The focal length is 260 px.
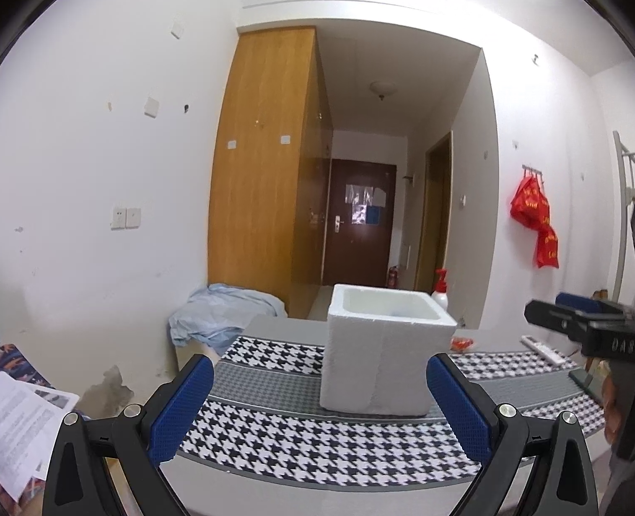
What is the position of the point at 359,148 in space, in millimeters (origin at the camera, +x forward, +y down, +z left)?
(3859, -1776, -664)

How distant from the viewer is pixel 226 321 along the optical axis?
1220 millimetres

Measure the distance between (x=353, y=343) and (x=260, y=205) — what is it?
1.381 m

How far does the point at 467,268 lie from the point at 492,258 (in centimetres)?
36.7

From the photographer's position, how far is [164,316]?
46.52 inches

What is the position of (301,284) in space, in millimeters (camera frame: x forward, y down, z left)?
(2138, 223, 129)

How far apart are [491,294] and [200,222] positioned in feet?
6.291

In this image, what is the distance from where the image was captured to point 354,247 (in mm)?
4056

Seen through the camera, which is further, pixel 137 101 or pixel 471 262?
pixel 471 262

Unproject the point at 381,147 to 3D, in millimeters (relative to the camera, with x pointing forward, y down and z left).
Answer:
(3821, -1803, -1016)

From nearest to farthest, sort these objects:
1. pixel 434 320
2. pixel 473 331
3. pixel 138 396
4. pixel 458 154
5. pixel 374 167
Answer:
pixel 434 320, pixel 473 331, pixel 138 396, pixel 458 154, pixel 374 167

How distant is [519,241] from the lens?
1.304 m

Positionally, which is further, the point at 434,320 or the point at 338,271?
the point at 338,271

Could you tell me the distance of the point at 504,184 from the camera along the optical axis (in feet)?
4.187

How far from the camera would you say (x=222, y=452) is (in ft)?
0.779

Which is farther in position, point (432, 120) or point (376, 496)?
point (432, 120)

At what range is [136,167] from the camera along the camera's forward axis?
877 millimetres

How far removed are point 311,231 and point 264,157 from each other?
1018 millimetres

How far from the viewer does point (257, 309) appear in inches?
54.34

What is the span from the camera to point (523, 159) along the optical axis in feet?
4.028

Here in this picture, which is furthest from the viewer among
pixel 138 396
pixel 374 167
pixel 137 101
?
pixel 374 167

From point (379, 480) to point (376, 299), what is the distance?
315 mm

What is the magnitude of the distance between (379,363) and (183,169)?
55.01 inches
